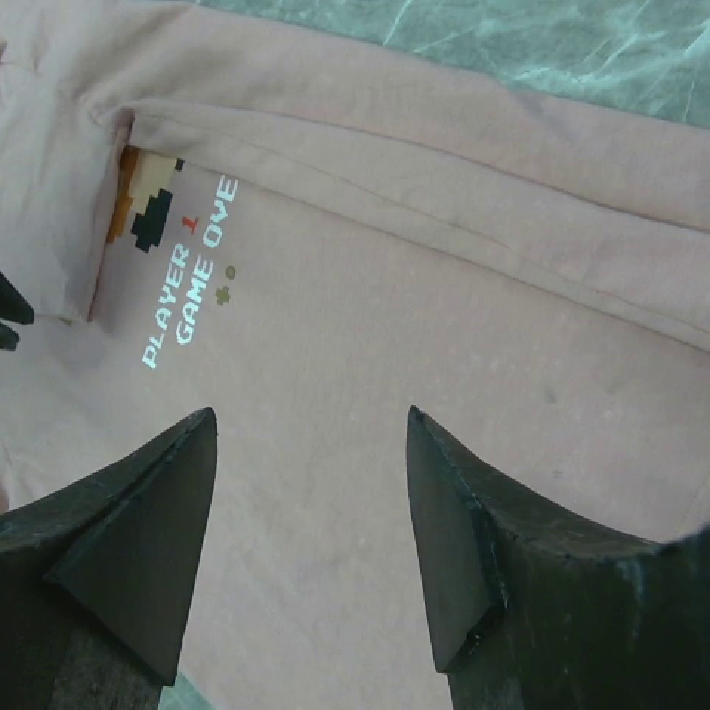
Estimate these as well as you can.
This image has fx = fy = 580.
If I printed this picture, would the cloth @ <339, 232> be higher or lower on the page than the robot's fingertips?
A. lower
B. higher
B.
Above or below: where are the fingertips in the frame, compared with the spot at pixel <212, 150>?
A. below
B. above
A.
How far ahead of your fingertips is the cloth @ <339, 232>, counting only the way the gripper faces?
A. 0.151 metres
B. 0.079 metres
A.
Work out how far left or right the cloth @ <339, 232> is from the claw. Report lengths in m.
Right by 0.009 metres.
